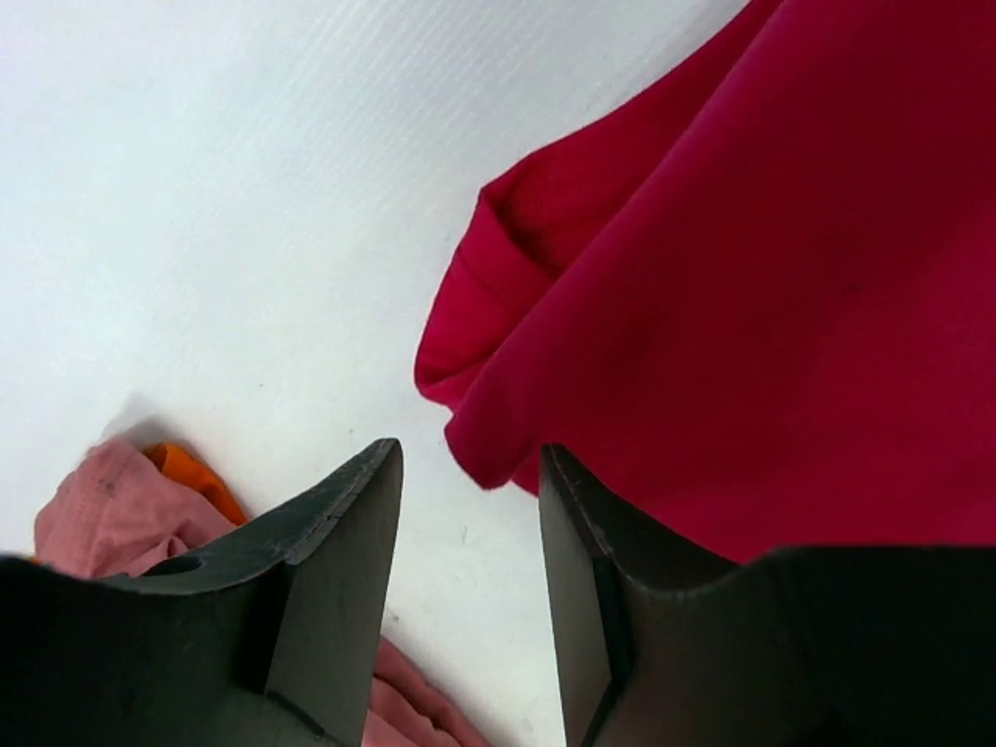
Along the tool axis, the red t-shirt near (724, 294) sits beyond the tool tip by 0.034 metres.
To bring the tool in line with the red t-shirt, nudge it right.
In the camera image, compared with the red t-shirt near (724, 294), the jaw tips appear lower.
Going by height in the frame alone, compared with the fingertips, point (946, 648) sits lower.
